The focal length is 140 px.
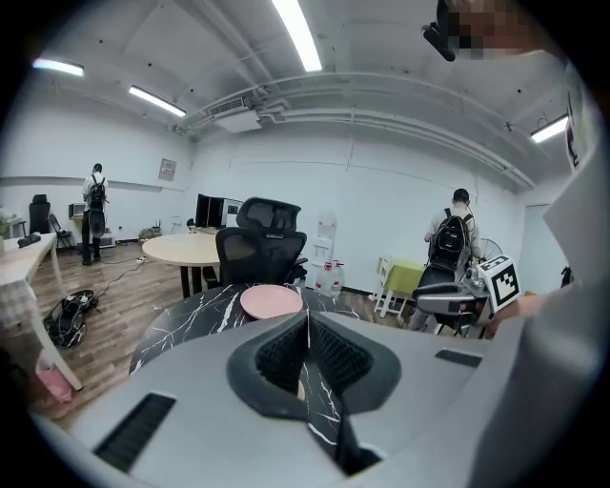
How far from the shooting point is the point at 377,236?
2141 mm

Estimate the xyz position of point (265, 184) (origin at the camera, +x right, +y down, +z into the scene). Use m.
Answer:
(-0.761, -1.132, 2.577)

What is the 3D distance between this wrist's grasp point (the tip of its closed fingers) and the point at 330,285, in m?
1.957

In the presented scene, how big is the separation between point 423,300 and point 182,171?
510.7 centimetres

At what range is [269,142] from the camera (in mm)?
2495

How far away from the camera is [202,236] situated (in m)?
1.378

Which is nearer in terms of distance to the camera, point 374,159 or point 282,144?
point 374,159

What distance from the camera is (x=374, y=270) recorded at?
220.7 centimetres

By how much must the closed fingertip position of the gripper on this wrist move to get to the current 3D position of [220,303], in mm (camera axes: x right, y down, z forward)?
(-339, 181, 382)

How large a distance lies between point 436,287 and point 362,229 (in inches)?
82.83

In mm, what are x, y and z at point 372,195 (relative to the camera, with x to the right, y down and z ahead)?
(1059, -761, 2104)

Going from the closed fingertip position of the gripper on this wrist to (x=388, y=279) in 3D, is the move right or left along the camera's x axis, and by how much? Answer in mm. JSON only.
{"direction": "right", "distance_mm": 995}

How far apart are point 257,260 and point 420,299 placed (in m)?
0.711

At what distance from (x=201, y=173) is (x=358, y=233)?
4024 mm

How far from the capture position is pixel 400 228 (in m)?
2.036

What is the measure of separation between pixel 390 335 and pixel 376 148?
9.164 ft

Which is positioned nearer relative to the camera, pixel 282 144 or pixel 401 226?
pixel 401 226

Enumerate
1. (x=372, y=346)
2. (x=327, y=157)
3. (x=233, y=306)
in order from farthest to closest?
(x=327, y=157)
(x=233, y=306)
(x=372, y=346)

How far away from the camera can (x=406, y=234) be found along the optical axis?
202.1 centimetres

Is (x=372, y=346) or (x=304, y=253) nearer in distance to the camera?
(x=372, y=346)

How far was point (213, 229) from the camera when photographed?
189.9cm

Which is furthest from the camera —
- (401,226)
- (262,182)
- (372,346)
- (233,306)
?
(262,182)

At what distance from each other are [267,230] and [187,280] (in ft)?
4.026

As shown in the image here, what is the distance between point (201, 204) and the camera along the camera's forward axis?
1708 millimetres

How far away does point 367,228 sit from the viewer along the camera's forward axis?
7.122 ft

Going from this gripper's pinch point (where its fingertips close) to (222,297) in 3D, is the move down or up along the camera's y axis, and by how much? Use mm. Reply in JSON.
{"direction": "down", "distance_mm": 173}

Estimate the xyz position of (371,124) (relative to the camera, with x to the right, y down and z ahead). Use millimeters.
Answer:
(982, -1786, 1674)
